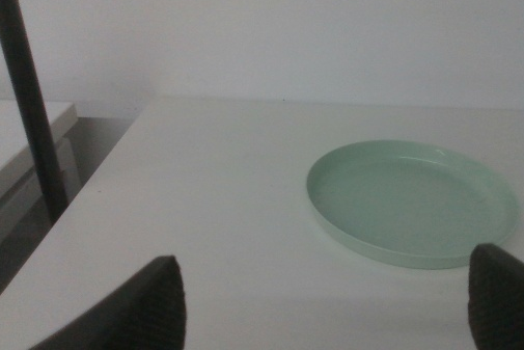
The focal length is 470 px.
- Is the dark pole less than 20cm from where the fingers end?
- Nope.
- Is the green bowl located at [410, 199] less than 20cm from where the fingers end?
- Nope.
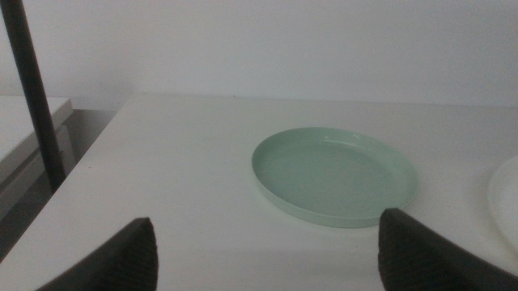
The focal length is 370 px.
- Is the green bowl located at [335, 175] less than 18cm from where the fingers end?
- Nope.
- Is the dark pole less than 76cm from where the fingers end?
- Yep.
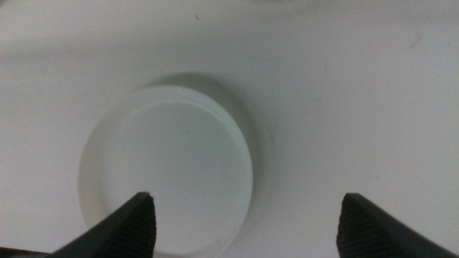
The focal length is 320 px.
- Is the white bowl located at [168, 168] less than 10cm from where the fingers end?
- Nope.
